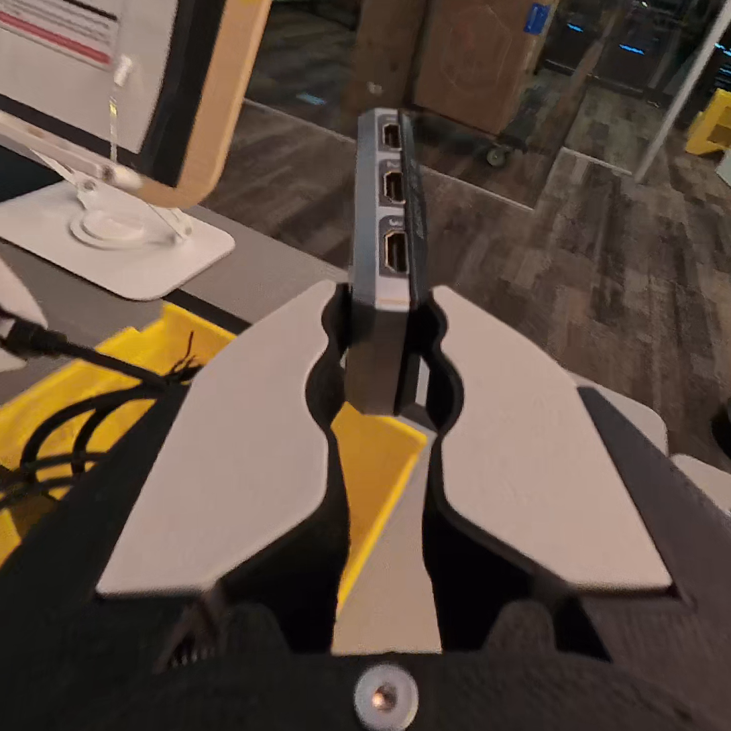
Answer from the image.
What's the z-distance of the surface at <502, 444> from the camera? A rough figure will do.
~3 inches
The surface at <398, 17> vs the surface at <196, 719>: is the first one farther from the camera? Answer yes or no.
yes
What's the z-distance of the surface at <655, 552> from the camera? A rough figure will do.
~3 inches
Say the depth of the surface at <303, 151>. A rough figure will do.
~105 inches
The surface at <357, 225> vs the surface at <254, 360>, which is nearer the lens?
the surface at <254, 360>
